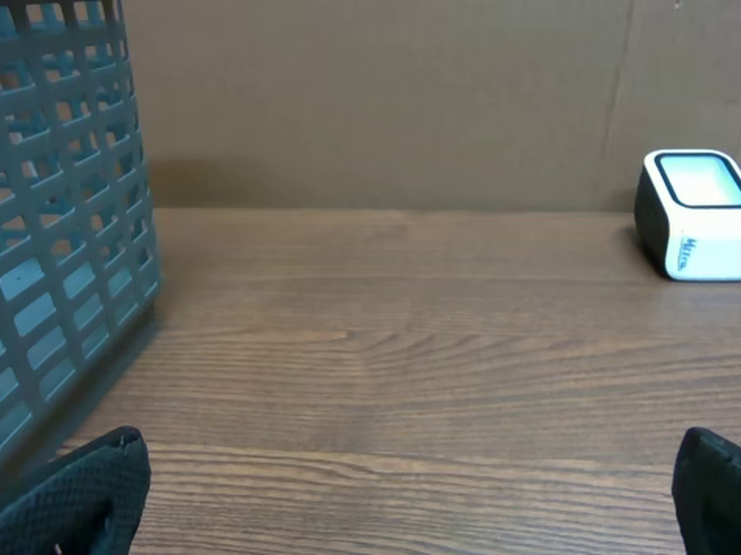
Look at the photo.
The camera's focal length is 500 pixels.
Q1. What's the approach-axis offset to the grey plastic basket seen at (14, 232) from the fingertips? Measure in centimetres.
A1. 16.8cm

Q2. How far must the arm move sideways so the gripper is aligned with the grey plastic basket seen at (14, 232)? Measure in centimetres.
A2. Left by 20.0cm

